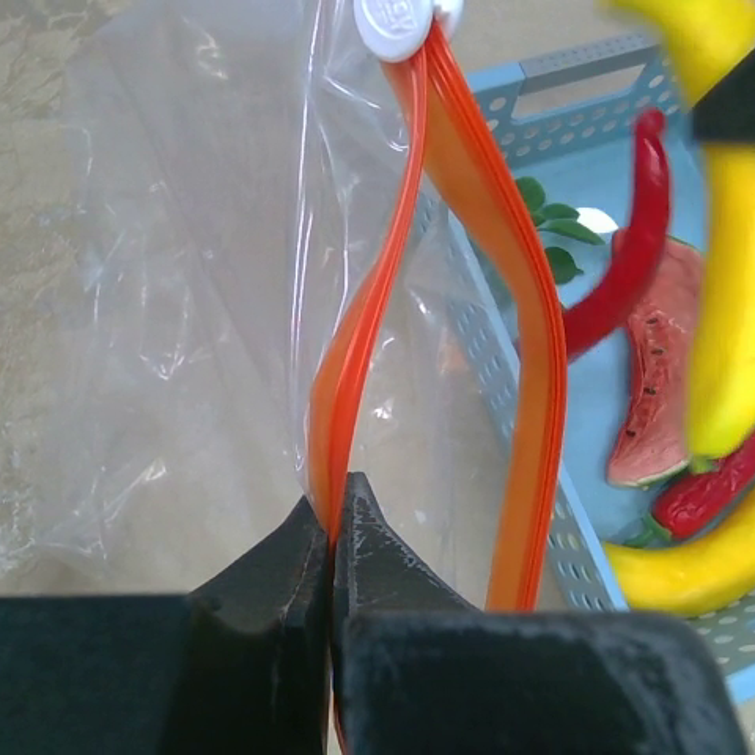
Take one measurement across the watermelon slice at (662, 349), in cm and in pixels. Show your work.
Real span ≈ 14.0 cm
Endpoints: (645, 485), (677, 239)
Apparent span = √((677 - 645)² + (485 - 239)²) = 248 px
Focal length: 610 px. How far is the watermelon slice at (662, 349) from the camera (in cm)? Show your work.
Depth = focal length · real span / apparent span = 610 · 14.0 / 248 = 34.4 cm
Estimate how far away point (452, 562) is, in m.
0.319
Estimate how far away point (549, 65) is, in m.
0.299
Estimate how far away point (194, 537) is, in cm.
31.1
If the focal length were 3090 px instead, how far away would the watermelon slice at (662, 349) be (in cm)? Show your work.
Depth = focal length · real span / apparent span = 3090 · 14.0 / 248 = 174.4 cm
